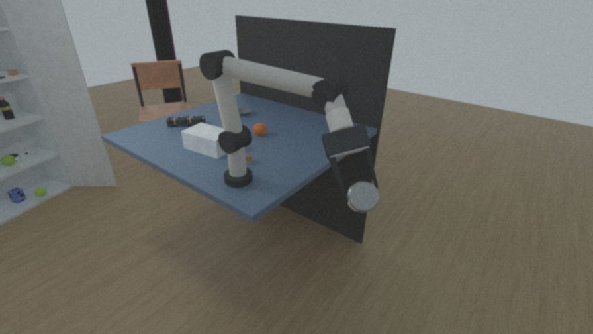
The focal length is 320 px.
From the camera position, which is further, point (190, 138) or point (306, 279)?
point (306, 279)

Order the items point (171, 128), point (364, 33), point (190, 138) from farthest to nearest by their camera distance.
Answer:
point (171, 128) > point (364, 33) > point (190, 138)

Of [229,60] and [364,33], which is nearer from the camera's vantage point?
[229,60]

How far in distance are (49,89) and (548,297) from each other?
11.004 ft

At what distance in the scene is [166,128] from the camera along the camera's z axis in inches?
63.85

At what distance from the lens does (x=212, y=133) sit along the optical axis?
4.475 feet

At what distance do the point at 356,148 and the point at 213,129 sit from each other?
0.75 m

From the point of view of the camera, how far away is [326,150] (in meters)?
0.89

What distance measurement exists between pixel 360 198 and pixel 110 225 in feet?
6.47

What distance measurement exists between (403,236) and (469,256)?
402 mm

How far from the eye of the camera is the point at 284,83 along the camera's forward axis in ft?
3.10

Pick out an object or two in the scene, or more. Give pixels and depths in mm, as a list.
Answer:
- box (203, 140): 1333 mm
- can (363, 197): 862 mm

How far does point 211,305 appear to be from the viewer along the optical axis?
1638 millimetres

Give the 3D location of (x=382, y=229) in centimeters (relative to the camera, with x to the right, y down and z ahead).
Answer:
(59.5, 43.1, 218.1)

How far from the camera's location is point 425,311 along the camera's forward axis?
162.7 centimetres

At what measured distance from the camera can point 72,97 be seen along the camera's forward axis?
7.293 ft

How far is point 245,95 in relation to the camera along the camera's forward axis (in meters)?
2.14

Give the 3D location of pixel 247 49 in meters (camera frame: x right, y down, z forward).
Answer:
(-0.312, -0.744, 2.006)
